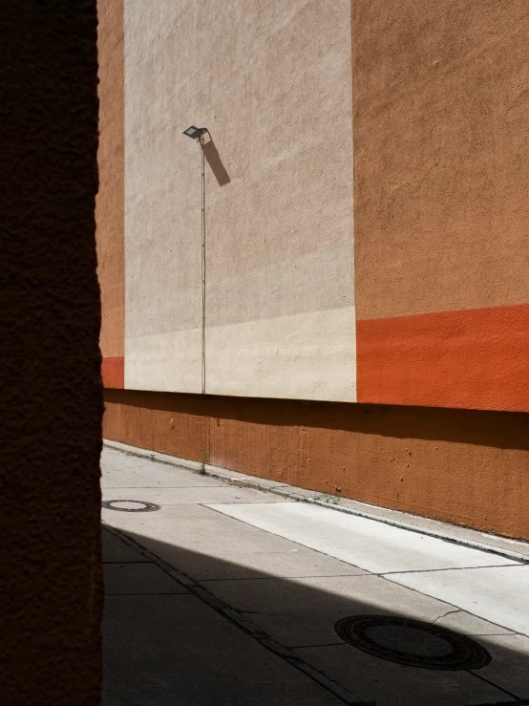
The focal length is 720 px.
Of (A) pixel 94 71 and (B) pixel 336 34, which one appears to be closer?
(A) pixel 94 71

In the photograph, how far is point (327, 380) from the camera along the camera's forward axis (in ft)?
35.9

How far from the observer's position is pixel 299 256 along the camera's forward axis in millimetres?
11633

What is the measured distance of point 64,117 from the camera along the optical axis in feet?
4.93

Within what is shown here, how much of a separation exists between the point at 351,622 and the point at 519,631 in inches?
49.2

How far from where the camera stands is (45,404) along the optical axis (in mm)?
1448

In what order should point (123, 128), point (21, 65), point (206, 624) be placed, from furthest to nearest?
point (123, 128) → point (206, 624) → point (21, 65)

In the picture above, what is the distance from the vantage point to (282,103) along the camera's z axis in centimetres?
1212

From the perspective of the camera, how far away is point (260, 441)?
12.9 metres

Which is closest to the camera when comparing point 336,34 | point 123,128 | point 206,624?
point 206,624

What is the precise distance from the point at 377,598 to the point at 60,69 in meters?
5.43

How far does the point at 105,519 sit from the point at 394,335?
4418 millimetres

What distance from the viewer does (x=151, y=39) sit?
1734 cm

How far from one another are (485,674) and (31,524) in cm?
395

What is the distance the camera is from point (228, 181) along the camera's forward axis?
45.3 ft

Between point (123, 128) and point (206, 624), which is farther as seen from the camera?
point (123, 128)

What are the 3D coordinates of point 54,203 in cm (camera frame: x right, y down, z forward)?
(-43, -30, 148)

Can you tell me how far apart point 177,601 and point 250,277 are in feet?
26.2

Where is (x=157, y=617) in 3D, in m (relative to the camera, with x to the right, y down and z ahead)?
(-0.79, 1.94, 5.31)

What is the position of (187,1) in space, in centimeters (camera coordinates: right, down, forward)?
(-164, -748, 1541)

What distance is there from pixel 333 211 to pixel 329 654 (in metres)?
7.37

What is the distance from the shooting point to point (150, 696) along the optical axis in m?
3.95
